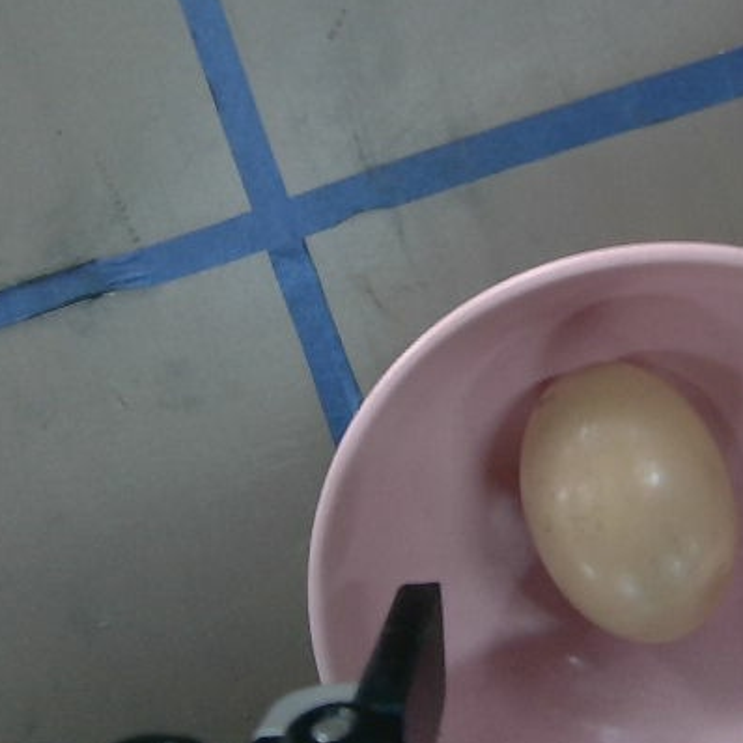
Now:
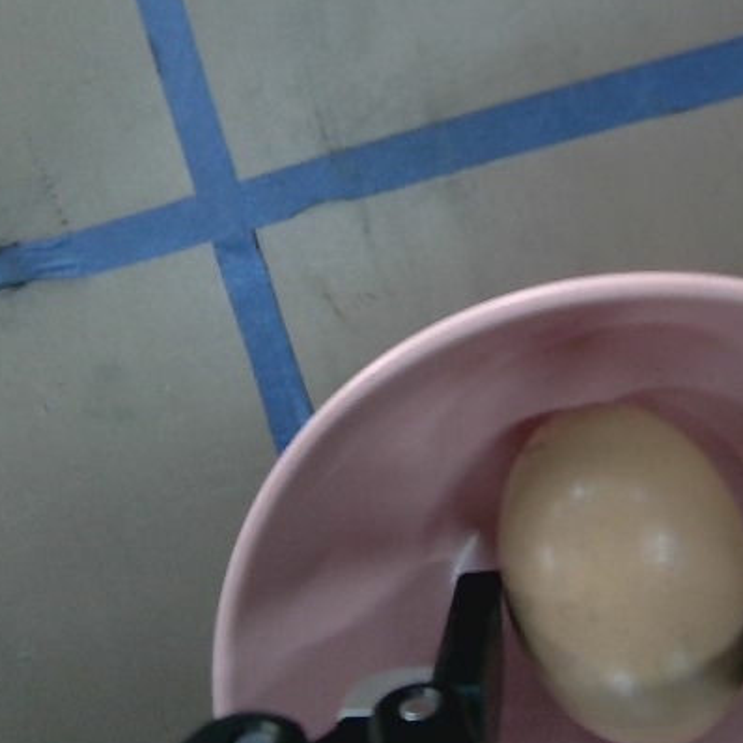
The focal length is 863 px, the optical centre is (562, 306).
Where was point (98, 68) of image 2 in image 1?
[163, 106]
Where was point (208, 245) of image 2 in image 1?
[264, 253]
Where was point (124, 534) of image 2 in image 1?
[195, 509]
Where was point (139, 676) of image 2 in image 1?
[211, 635]
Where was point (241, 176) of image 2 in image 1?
[291, 193]
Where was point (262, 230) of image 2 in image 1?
[310, 238]
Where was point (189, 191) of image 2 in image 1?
[246, 208]
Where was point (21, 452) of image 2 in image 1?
[100, 443]
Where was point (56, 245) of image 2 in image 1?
[129, 260]
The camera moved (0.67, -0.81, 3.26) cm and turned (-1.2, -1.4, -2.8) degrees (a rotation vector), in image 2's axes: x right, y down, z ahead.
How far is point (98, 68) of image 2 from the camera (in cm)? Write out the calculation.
Match in image 1: (163, 106)
Lens distortion: small
Corrected for the turn = (163, 106) rotated by (1.2, 1.4, 2.8) degrees = (197, 70)
Shift in x = 197 - 98 = 99 px
Pixels from centre = 197 - 562 = -365 px
Depth = (focal length * move right - pixels from centre * move ahead) / shift = (863 * 0.67 - (-365) * 3.26) / 99 = (578.21 - (-1189.9)) / 99 = 1768.11 / 99 = 17.9 cm
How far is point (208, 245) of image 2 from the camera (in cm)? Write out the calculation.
Match in image 1: (264, 253)
Lens distortion: small
Corrected for the turn = (264, 253) rotated by (1.2, 1.4, 2.8) degrees = (290, 221)
Shift in x = 290 - 208 = 82 px
Pixels from centre = 290 - 562 = -272 px
Depth = (focal length * move right - pixels from centre * move ahead) / shift = (863 * 0.67 - (-272) * 3.26) / 82 = (578.21 - (-886.72)) / 82 = 1464.93 / 82 = 17.9 cm
